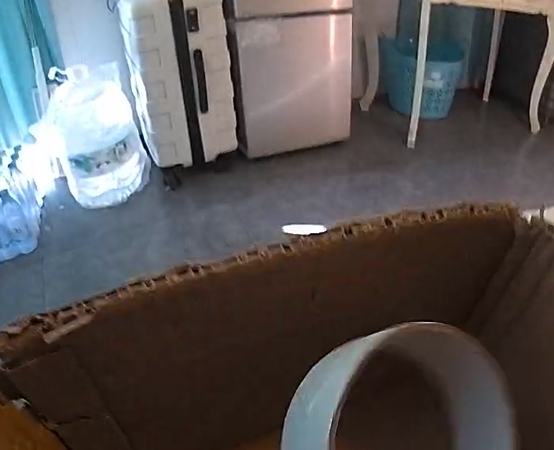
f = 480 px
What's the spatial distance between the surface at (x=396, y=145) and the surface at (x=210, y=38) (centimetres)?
The distance is about 80.1 cm.
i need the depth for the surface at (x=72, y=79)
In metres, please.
Approximately 1.345 m.
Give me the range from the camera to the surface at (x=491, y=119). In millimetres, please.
Roughly 2020 mm.
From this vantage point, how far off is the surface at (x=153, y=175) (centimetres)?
The surface at (x=153, y=175) sits about 163.8 cm away.
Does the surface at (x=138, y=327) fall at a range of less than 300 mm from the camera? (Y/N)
Y
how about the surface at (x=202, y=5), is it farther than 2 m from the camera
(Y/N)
N
